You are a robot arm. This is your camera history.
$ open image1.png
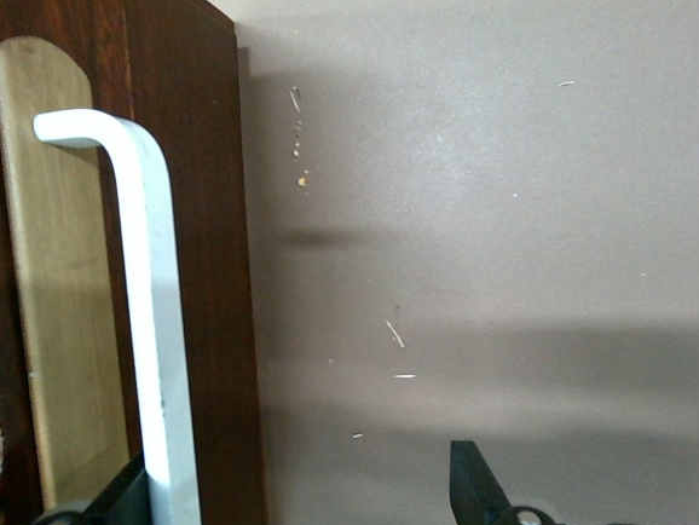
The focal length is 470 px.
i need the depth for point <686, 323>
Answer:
~0.210 m.
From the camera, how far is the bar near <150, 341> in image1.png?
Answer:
~0.120 m.
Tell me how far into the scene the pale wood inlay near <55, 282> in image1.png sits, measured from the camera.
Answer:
~0.135 m.
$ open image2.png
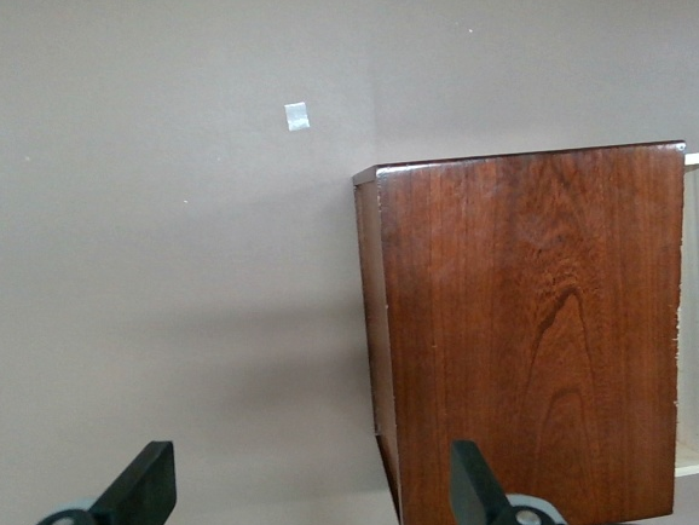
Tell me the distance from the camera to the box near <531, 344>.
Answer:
~0.395 m.
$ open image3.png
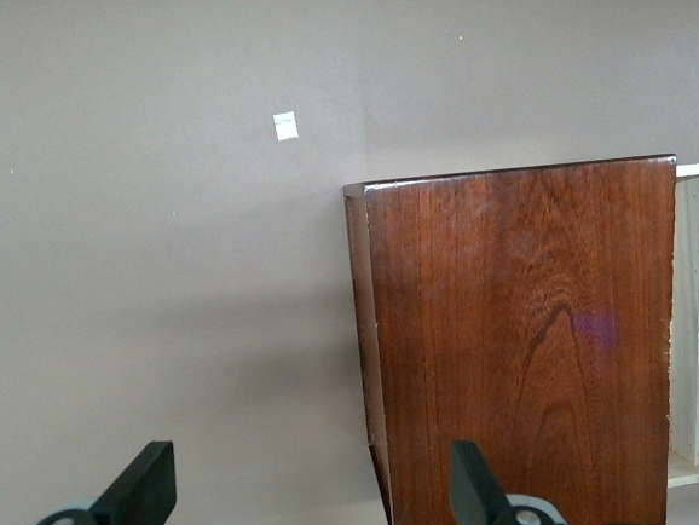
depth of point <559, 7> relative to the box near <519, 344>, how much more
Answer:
~0.171 m.
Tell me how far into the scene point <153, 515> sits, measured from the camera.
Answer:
~0.132 m.
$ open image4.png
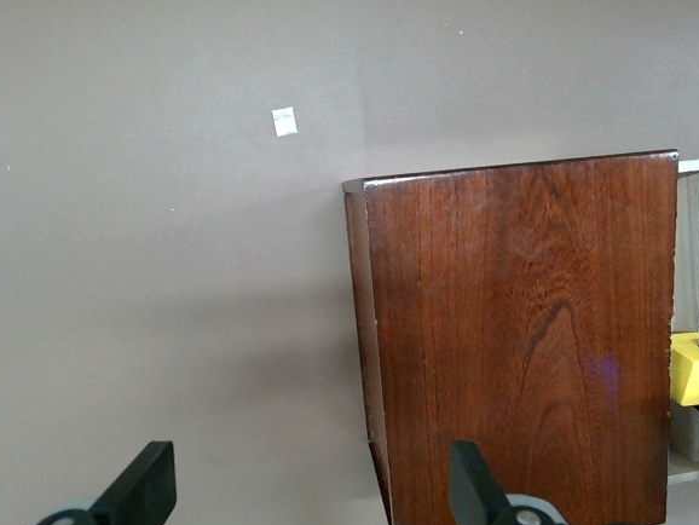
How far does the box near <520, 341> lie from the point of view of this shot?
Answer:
~0.387 m.
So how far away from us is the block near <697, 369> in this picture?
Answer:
~0.419 m.
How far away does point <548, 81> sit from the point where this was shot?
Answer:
~0.567 m.
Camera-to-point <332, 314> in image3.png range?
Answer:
~0.585 m.
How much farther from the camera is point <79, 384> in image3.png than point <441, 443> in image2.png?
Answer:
0.167 m.
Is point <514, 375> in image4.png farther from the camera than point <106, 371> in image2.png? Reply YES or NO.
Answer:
NO.
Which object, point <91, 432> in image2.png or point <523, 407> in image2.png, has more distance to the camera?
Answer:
Point <91, 432> in image2.png.
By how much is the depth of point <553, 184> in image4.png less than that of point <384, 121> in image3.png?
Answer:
0.188 m.
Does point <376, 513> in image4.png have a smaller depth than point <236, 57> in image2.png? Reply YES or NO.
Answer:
NO.
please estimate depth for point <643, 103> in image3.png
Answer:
~0.585 m.
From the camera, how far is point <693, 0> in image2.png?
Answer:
~0.579 m.
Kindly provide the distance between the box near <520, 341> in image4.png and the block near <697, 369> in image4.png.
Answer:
~0.176 m.
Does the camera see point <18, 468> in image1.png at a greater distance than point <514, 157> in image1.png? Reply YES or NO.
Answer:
NO.
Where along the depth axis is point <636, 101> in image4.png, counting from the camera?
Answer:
~0.581 m.
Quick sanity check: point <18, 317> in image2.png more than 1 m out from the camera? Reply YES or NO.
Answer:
NO.
